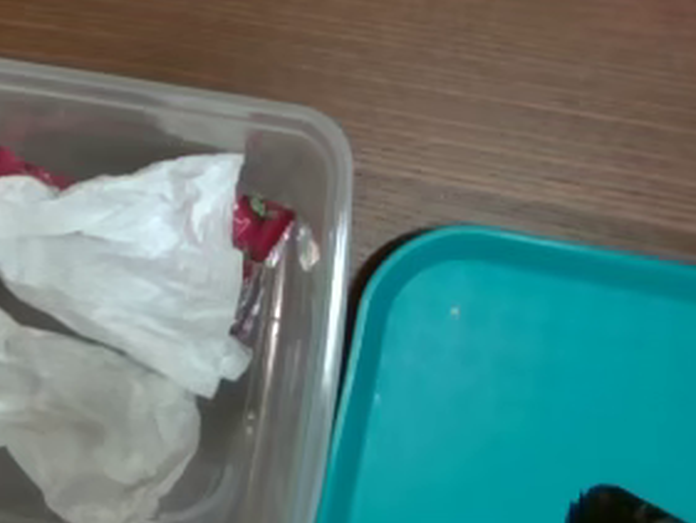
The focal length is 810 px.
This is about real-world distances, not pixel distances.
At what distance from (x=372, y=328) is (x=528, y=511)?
4.09 inches

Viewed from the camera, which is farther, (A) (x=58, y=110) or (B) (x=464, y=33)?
(B) (x=464, y=33)

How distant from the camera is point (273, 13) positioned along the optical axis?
37.1 centimetres

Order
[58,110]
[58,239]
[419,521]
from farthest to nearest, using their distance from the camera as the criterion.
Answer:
1. [419,521]
2. [58,239]
3. [58,110]

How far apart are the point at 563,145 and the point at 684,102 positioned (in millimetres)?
58

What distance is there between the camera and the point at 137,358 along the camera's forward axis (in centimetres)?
31.3

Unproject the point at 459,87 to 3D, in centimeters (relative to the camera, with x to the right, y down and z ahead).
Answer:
(4.9, -7.9, 38.2)

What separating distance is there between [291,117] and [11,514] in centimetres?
21.9

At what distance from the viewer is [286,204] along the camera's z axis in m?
0.342

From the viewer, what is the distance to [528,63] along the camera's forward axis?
0.387 meters

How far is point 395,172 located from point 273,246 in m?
0.072

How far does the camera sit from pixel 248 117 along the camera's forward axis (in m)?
0.274

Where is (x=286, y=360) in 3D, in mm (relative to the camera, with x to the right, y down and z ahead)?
(-28, 43, 357)

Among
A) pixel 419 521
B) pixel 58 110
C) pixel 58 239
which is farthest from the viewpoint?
pixel 419 521

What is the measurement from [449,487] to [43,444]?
17.6 centimetres

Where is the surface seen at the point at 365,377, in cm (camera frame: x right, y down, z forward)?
(0.6, 5.1, 36.3)

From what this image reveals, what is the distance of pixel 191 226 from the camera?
31.2 centimetres

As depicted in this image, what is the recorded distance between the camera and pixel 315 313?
0.270 metres

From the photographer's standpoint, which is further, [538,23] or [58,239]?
[538,23]

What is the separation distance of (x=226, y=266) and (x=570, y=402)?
0.167 m

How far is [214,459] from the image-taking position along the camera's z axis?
0.356m

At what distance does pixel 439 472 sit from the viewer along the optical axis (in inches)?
14.55
